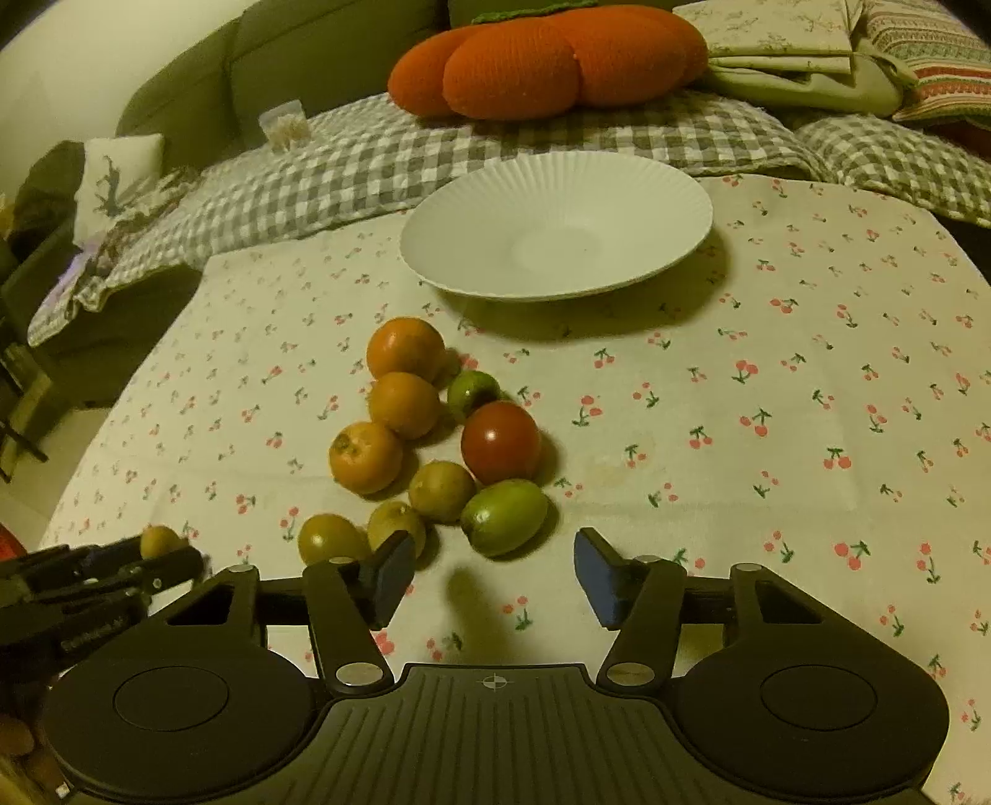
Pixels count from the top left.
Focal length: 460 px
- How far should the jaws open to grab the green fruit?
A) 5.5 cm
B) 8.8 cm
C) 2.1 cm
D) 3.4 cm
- D)
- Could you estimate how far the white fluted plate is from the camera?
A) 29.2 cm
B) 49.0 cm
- A)
